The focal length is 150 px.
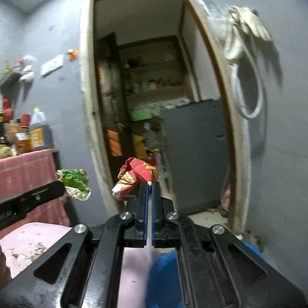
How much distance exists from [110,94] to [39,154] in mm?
1095

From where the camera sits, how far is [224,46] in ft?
1.729

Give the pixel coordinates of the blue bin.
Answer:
[163,279]

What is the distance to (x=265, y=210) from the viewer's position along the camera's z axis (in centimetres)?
58.2

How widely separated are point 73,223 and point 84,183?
2.673ft

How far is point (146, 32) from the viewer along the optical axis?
151.8 centimetres

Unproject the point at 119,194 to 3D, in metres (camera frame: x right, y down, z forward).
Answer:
(-0.034, 0.041, 0.139)

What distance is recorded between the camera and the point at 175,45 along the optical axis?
161.9cm

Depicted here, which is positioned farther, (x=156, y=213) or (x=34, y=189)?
(x=34, y=189)

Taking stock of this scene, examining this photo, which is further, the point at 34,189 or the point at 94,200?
the point at 94,200

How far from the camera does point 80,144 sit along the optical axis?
0.655 m

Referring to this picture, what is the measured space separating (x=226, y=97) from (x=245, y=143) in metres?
0.254

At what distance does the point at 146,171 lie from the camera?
136 mm

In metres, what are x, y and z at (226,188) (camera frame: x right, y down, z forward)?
(0.559, 0.265, 1.005)

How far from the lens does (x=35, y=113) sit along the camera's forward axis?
0.575 meters

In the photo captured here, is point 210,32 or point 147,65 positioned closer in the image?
point 210,32

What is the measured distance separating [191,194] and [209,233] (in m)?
1.065

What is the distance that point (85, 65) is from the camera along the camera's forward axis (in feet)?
1.962
